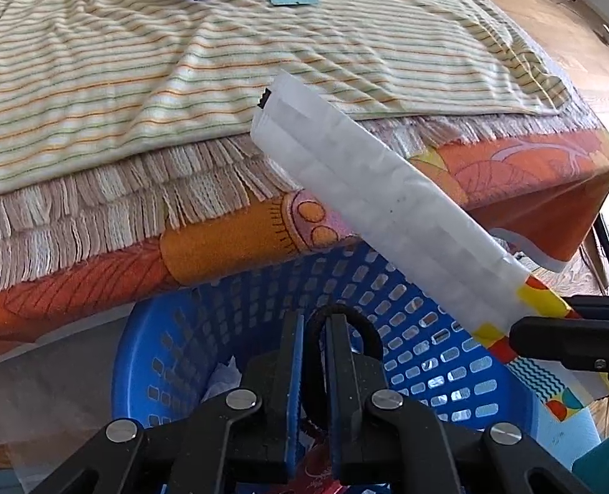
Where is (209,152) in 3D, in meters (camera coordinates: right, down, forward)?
(-0.045, -0.044, 0.174)

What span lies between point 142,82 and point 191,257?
0.341ft

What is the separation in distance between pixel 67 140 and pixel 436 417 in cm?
18.6

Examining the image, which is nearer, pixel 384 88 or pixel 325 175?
pixel 325 175

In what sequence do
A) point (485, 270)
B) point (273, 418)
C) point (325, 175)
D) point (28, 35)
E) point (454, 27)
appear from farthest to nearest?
point (454, 27) > point (28, 35) > point (325, 175) > point (485, 270) > point (273, 418)

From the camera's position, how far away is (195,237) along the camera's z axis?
15.5 centimetres

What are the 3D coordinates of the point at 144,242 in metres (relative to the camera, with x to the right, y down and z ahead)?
(-0.066, -0.001, 0.149)

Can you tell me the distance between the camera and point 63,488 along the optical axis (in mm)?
49

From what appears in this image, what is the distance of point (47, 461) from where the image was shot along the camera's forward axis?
1.046 feet

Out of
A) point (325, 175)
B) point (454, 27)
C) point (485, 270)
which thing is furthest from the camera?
point (454, 27)

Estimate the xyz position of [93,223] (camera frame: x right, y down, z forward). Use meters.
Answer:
(-0.090, -0.009, 0.147)

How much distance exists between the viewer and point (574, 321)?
0.114m

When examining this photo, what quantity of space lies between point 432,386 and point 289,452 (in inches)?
10.80

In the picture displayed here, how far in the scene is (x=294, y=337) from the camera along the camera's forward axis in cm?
10.3

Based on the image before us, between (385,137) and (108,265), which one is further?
(385,137)

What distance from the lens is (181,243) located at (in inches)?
6.01

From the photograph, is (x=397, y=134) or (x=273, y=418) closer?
(x=273, y=418)

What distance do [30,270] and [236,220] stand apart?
3.70 inches

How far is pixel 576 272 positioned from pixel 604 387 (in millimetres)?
643

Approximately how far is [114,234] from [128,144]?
1.73 inches

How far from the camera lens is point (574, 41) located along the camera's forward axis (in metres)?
1.281

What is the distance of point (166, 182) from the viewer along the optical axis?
163 mm

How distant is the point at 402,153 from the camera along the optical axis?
0.666ft
